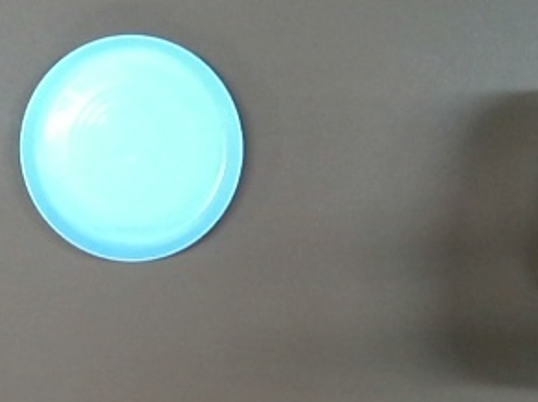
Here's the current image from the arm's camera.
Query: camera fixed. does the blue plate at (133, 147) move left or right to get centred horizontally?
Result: Right
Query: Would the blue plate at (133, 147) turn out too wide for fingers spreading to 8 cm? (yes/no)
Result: Yes
